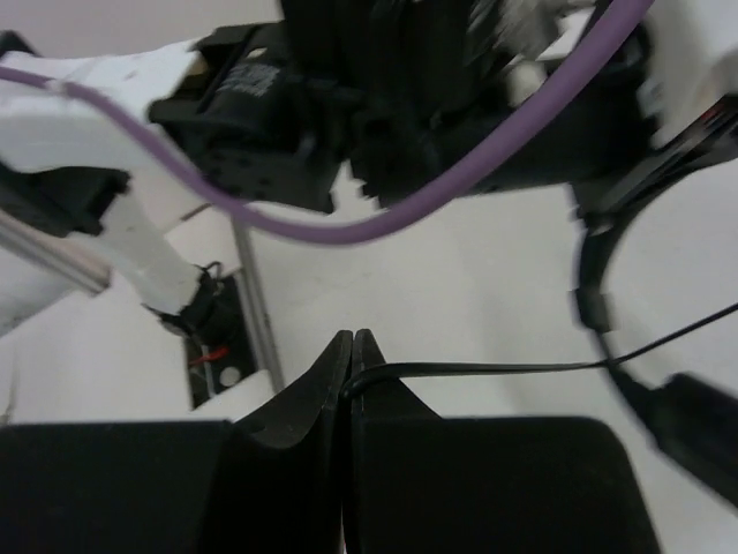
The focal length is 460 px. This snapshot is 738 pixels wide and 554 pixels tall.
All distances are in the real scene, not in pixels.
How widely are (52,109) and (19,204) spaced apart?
12.9cm

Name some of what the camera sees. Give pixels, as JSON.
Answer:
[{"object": "thin black cord", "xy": [520, 367]}]

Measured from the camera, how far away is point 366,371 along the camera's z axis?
0.103 m

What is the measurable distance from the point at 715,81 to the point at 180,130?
0.661 ft

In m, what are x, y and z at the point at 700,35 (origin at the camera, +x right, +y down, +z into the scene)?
(0.095, -0.071, 0.130)

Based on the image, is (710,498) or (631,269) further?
(631,269)

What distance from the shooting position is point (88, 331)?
83.9 cm

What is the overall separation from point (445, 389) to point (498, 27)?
1.425ft

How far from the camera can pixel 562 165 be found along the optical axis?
187mm

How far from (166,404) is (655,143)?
2.255ft

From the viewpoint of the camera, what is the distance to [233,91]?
19.6cm

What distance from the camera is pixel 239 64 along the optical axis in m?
0.207

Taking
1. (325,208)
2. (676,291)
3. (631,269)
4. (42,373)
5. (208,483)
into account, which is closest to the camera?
(208,483)

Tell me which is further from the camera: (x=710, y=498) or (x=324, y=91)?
(x=710, y=498)

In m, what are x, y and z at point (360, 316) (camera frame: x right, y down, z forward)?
(-0.015, 0.049, 0.620)

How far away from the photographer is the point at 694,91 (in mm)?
143

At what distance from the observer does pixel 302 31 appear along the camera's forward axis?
0.153 meters

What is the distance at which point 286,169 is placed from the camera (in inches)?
7.59
